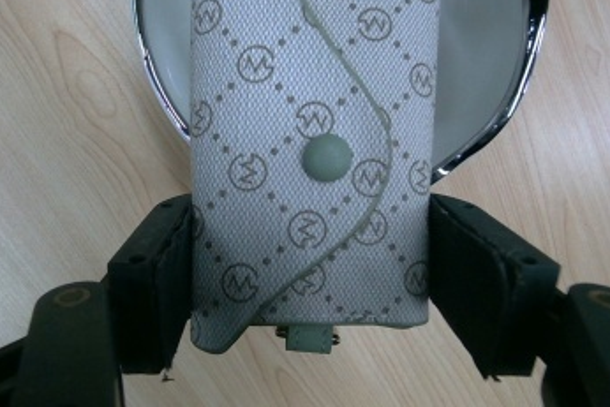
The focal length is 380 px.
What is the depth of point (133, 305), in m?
0.07
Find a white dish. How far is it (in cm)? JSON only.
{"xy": [492, 16], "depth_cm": 12.1}
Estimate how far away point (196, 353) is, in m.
0.21
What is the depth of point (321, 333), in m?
0.09
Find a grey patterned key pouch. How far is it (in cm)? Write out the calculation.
Location: (316, 51)
Edges: (193, 168), (429, 168)
Size in pixels = 429 − 193 = 236 px
True size ≈ 5.3 cm
Depth = focal length × true size / size in pixels = 380 × 5.3 / 236 = 8.5 cm
